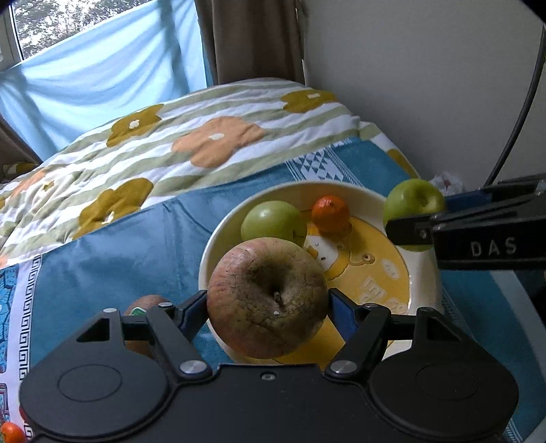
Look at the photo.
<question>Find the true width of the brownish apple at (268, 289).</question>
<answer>~6.3 centimeters</answer>
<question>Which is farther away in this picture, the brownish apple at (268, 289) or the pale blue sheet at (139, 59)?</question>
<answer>the pale blue sheet</answer>
